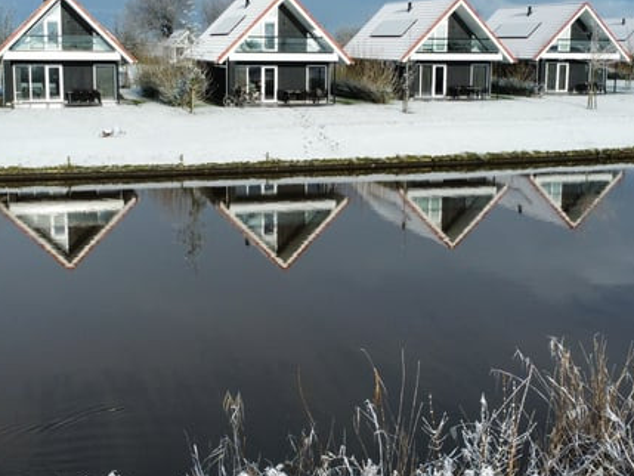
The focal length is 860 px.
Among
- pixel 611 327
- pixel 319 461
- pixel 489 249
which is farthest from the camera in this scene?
pixel 489 249

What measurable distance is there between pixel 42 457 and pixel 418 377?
13.5 ft

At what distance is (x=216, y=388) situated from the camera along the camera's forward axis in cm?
956

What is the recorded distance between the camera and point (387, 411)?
900 cm

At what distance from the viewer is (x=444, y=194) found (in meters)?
21.2

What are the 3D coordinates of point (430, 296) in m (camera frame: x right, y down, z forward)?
(1.70, 0.87, 12.84)

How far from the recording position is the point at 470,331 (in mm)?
11249

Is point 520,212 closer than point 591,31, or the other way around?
point 520,212

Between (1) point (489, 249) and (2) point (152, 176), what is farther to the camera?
(2) point (152, 176)

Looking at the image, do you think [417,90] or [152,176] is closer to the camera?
[152,176]

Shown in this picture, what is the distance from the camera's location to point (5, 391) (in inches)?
375

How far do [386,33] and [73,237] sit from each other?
26.4 meters

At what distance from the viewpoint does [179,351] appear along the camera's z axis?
10.6 m

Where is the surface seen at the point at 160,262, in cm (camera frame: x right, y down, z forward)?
(-269, 41, 1469)

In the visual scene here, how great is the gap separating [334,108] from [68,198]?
1542 cm

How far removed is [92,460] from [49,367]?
243 centimetres

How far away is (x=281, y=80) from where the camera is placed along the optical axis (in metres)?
34.4

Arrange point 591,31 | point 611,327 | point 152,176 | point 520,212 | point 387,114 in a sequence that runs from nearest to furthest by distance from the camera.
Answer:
point 611,327 < point 520,212 < point 152,176 < point 387,114 < point 591,31

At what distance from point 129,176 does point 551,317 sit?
1421 centimetres

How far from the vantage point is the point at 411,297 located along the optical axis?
42.0 feet

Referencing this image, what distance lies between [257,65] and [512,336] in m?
24.7

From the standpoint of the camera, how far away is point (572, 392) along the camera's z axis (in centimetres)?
791

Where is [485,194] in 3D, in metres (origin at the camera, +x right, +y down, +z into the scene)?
(4.18, -1.09, 21.30)
